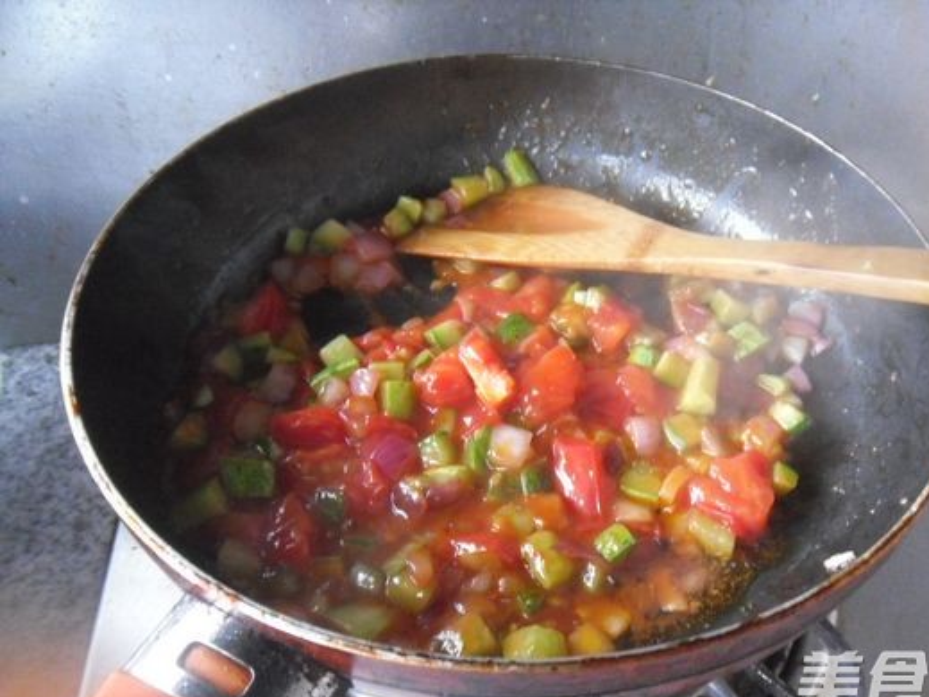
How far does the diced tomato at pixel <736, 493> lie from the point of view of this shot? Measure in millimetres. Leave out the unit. 494
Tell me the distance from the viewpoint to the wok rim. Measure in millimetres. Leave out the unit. 385
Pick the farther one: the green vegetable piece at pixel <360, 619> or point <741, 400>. point <741, 400>
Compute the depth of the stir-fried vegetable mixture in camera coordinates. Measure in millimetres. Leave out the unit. 511
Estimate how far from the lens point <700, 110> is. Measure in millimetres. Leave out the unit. 582
